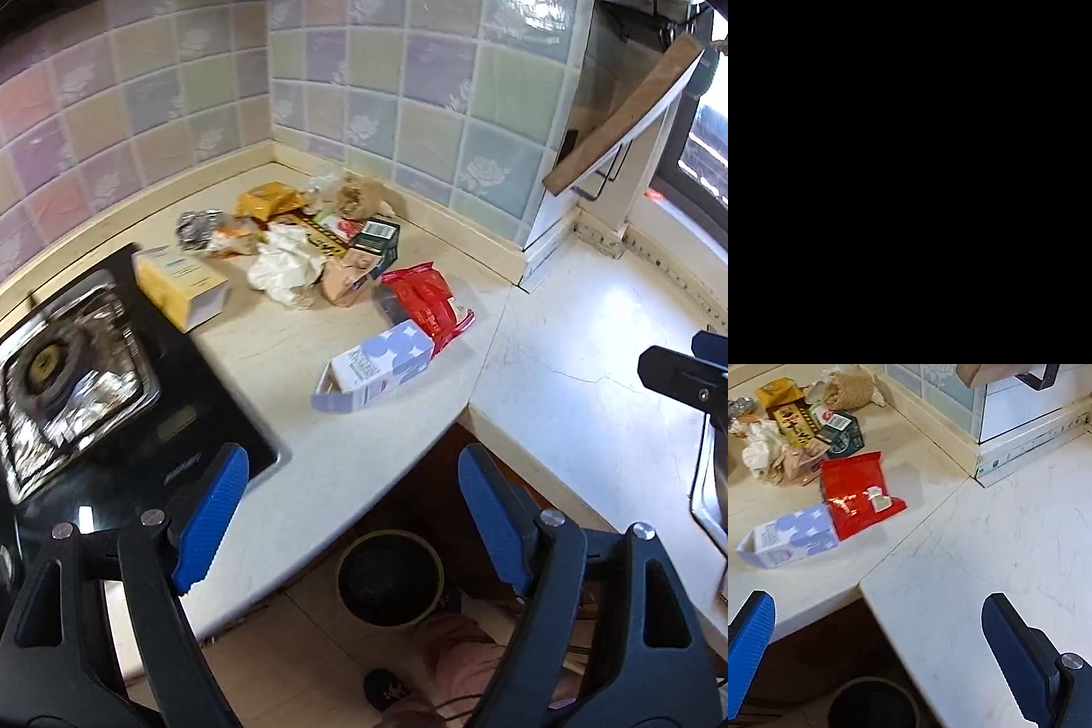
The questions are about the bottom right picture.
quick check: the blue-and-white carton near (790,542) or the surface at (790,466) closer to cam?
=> The blue-and-white carton near (790,542)
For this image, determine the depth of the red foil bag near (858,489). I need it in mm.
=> 335 mm
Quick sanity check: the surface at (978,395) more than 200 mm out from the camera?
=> Yes
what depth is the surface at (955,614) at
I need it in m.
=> 0.294 m
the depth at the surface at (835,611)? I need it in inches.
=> 12.5 in
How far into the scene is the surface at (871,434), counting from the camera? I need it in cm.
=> 42.5 cm
